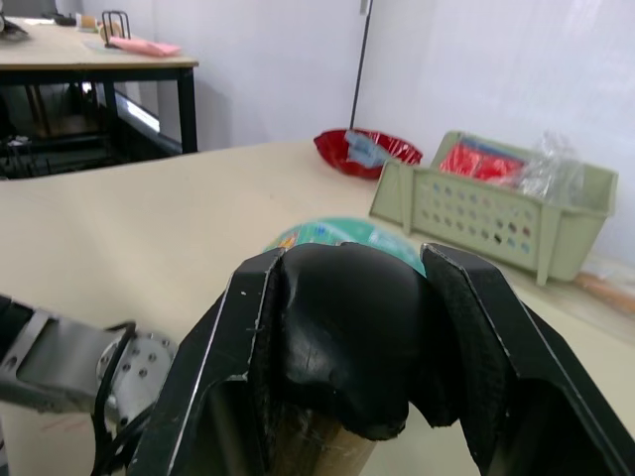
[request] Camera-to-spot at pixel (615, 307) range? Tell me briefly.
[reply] Approximately 49.5 cm.
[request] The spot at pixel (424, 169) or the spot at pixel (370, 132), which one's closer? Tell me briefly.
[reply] I'd say the spot at pixel (424, 169).
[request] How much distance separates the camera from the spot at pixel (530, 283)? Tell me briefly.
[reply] Estimated at 53.1 cm.
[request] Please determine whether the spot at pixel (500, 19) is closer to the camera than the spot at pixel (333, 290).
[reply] no
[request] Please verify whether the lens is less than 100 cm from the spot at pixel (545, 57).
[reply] yes
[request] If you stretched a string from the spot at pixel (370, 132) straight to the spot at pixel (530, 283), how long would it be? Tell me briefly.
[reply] Best guess: 51.9 cm.
